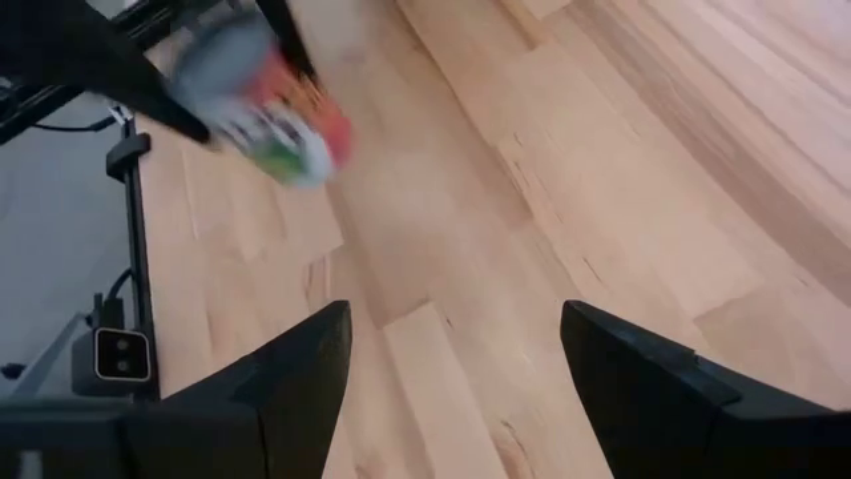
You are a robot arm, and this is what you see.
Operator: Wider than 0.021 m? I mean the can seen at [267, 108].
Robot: Yes.
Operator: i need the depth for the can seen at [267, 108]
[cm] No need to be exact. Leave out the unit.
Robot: 21
